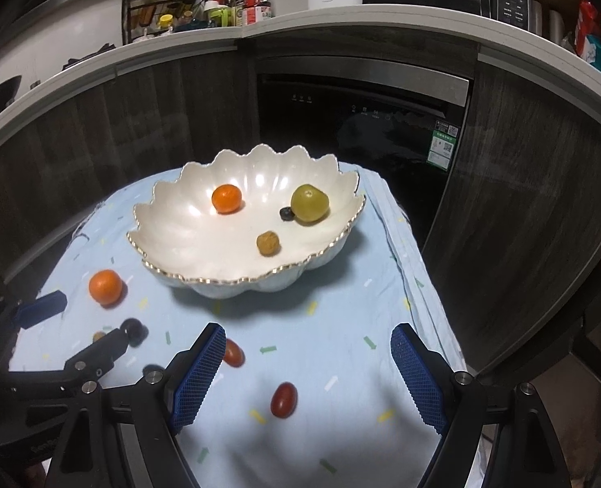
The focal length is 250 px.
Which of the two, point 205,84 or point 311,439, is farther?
point 205,84

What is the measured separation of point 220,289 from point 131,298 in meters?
0.153

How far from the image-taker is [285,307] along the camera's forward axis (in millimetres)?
241

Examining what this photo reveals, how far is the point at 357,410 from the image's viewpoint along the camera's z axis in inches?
6.33

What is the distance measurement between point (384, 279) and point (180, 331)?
21.9 cm

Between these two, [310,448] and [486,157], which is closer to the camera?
[310,448]

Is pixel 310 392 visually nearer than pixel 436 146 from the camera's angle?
Yes

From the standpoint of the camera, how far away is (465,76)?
26.6 cm

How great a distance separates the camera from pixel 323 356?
0.656ft

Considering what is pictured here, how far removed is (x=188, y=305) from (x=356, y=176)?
9.63 inches

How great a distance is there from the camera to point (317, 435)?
0.484 ft

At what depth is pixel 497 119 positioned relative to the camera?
0.262 metres

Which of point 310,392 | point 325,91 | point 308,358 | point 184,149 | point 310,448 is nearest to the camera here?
point 310,448

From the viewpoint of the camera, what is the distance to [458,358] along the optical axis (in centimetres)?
18.1

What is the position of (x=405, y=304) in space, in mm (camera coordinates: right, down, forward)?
(106, 60, 233)

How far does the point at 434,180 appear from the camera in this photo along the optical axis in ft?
1.349

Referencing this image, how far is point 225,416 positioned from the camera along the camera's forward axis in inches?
6.28

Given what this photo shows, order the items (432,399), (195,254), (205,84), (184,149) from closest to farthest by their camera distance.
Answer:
(432,399)
(195,254)
(205,84)
(184,149)

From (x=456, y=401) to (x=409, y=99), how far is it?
464 millimetres

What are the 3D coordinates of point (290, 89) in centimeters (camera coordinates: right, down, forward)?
(-2.9, -40.3, 56.8)

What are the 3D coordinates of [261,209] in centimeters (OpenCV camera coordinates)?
(-5.6, -5.0, 36.0)

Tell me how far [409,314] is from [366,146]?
39.0cm

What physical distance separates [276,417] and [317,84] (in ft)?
2.006
